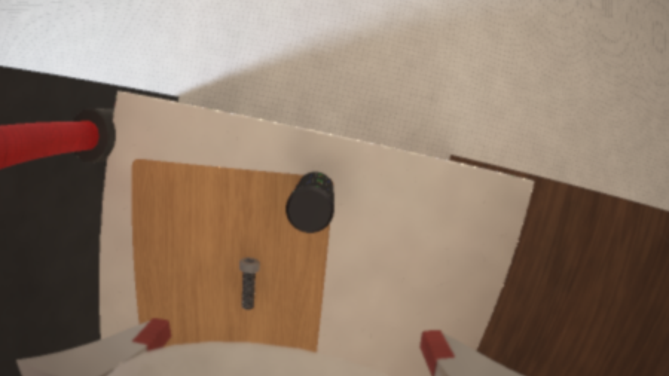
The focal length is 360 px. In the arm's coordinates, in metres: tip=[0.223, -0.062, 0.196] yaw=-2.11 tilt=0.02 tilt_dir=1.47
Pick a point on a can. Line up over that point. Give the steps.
Can: at (311, 202)
Going straight down, the gripper lands at: (320, 194)
Offset right in the picture ~ -0.009 m
Offset up in the picture ~ -0.010 m
Picture right, in the arm's axes = (cos(yaw), sin(yaw)) = (cos(-2.11), sin(-2.11)) = (-0.513, -0.858)
Picture up, in the arm's axes = (-sin(yaw), cos(yaw)) = (0.858, -0.513)
Move = offset right * picture right + offset up * picture up = -0.009 * (-0.513, -0.858) + (-0.010) * (0.858, -0.513) = (-0.004, 0.013) m
Target = tip + move = (0.223, -0.062) + (-0.004, 0.013) = (0.219, -0.049) m
Distance to move = sqrt((-0.004)**2 + 0.013**2) = 0.014 m
Already lined up (within 0.02 m)? 0.014 < 0.02, so yes
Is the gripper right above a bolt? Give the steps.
Bolt: at (249, 280)
Going straight down, the gripper lands at: (320, 194)
Offset right in the picture ~ -0.106 m
Offset up in the picture ~ -0.154 m
Picture right, in the arm's axes = (cos(yaw), sin(yaw)) = (cos(-2.11), sin(-2.11)) = (-0.513, -0.858)
Picture up, in the arm's axes = (-sin(yaw), cos(yaw)) = (0.858, -0.513)
Move = offset right * picture right + offset up * picture up = -0.106 * (-0.513, -0.858) + (-0.154) * (0.858, -0.513) = (-0.078, 0.170) m
Target = tip + move = (0.223, -0.062) + (-0.078, 0.170) = (0.145, 0.108) m
Distance to move = sqrt((-0.078)**2 + 0.170**2) = 0.187 m
Lined up (within 0.02 m)? 0.187 >= 0.02, so no
